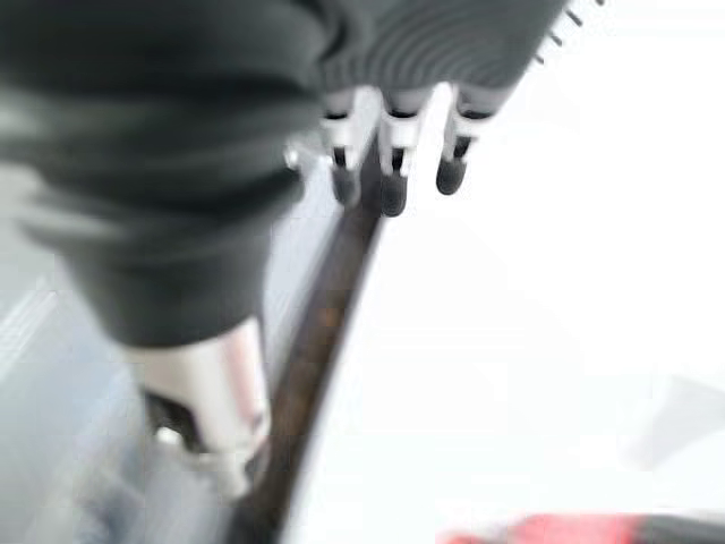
(1) How far off is the spot at pixel (225,324) from whoever took this picture (inches)? Round it. Tell me briefly.
Solution: Close to 3 inches.
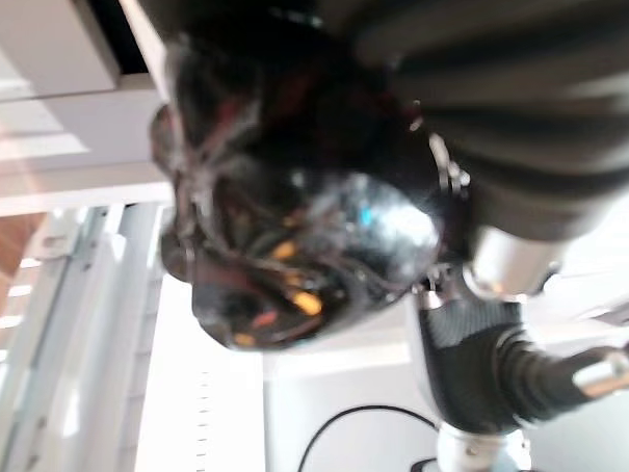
(2) How far off is the spot at pixel (345,244) from whoever took this picture (inches)? Round it. Tell me briefly.
Solution: Close to 3 inches.
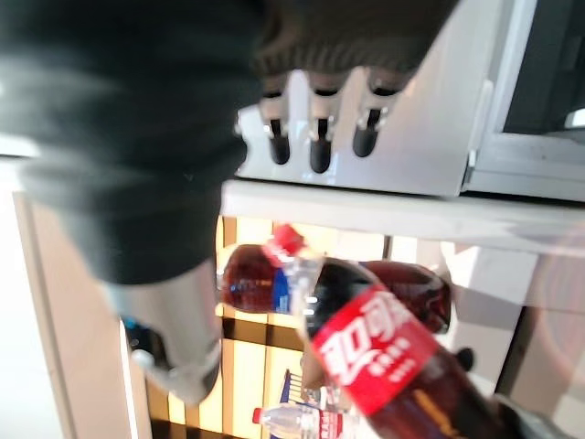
(3) How far off is the spot at pixel (330,46) from whoever took this picture (inches)? Round it. Tell me briefly.
Solution: Close to 3 inches.
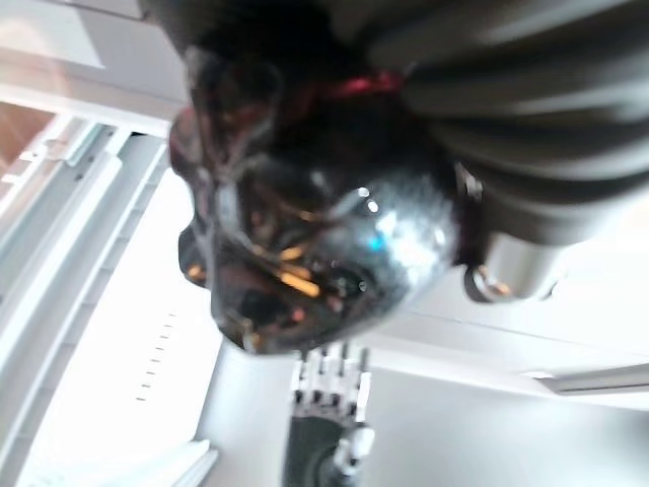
(4) How far off is the spot at pixel (291,319) from whoever took this picture (inches)? Round it. Tell me briefly.
Solution: Close to 3 inches.
